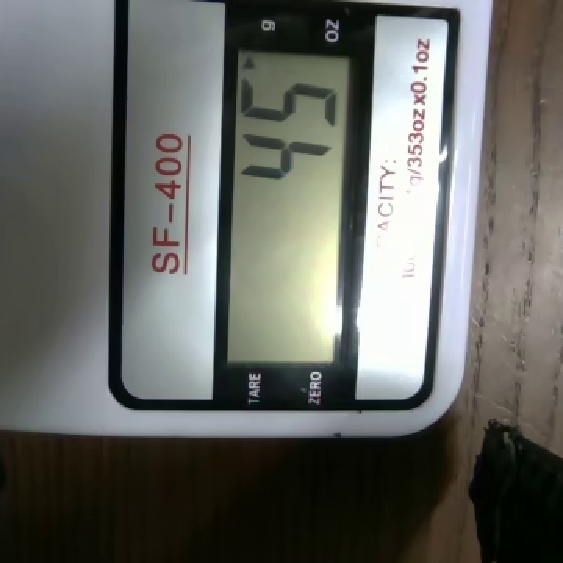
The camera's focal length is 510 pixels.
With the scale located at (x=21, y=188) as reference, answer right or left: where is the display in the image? right
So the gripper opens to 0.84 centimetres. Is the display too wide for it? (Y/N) Y
